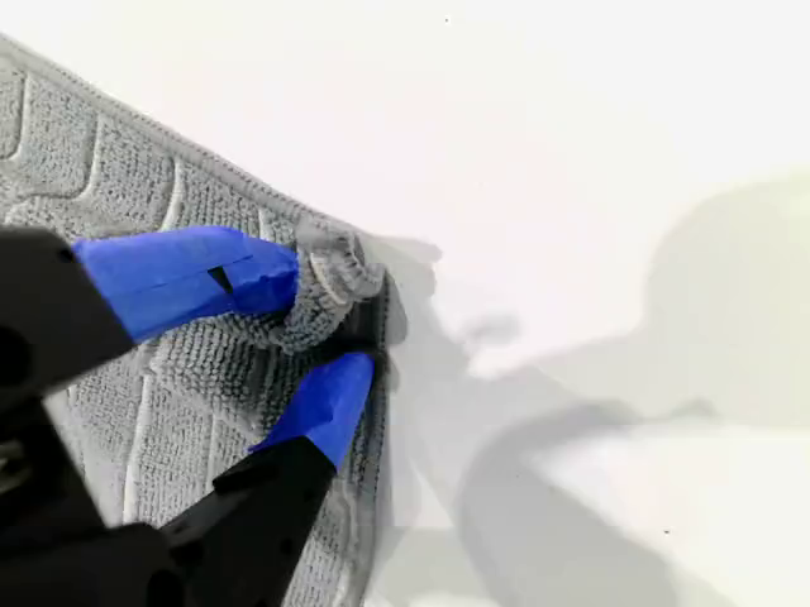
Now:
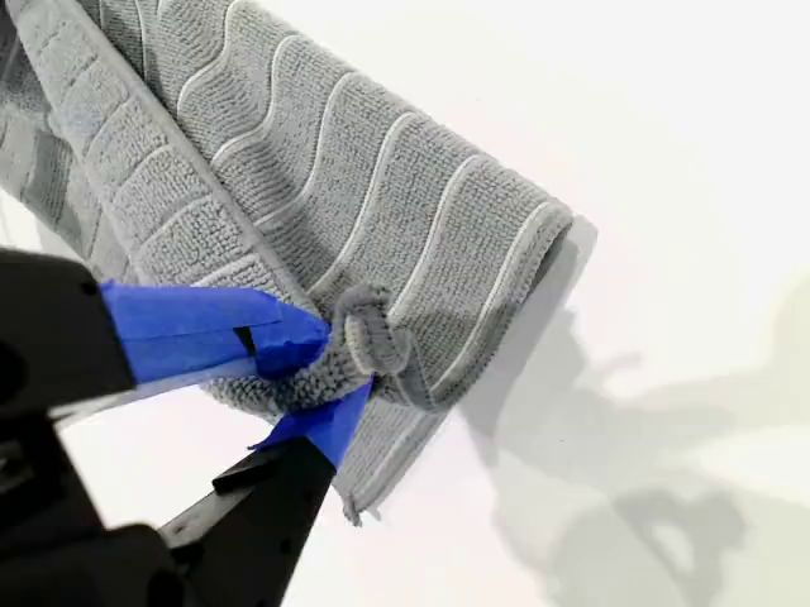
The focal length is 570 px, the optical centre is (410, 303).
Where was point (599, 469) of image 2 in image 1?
out of view
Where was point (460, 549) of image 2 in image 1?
out of view
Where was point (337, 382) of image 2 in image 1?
moved
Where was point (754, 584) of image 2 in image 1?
out of view
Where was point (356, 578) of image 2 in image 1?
out of view
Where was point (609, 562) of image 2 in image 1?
out of view
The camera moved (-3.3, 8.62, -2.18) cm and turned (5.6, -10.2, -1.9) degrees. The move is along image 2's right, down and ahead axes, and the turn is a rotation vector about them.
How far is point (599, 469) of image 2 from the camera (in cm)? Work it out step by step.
Same point in image 1: out of view, so can't triangulate
Depth ≈ 18.5 cm
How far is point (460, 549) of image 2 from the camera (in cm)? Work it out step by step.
Same point in image 1: out of view, so can't triangulate
Depth ≈ 21.8 cm
